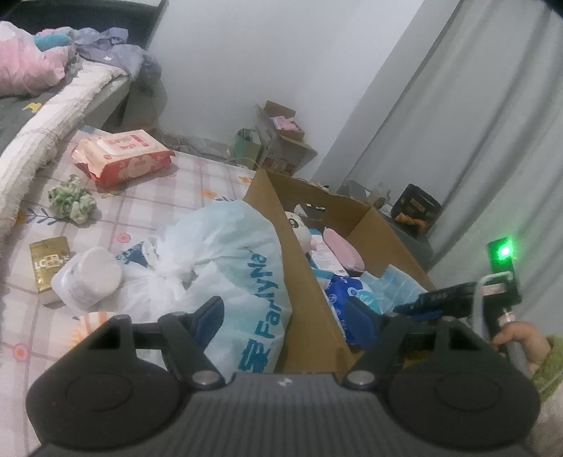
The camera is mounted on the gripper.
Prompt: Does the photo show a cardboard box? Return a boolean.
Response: True

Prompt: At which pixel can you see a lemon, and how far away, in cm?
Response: I can't tell, because I don't see any lemon.

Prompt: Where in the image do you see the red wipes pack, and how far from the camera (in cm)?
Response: (123, 158), 37.9cm

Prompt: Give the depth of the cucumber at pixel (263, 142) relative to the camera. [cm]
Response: This photo doesn't show any cucumber.

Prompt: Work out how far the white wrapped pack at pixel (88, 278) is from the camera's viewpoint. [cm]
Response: Approx. 18.9cm

